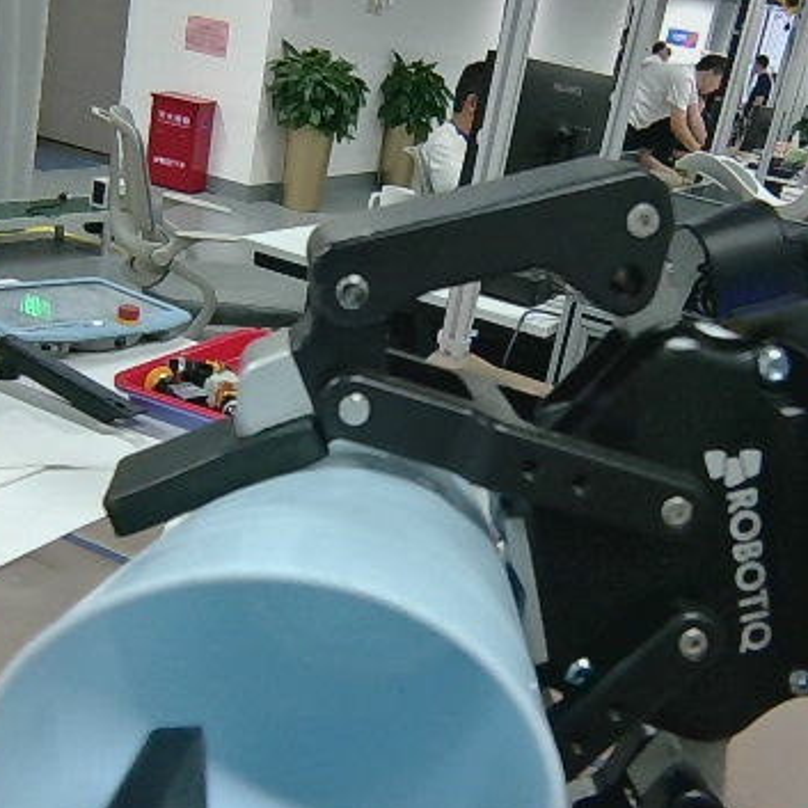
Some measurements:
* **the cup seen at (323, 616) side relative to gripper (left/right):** Left.
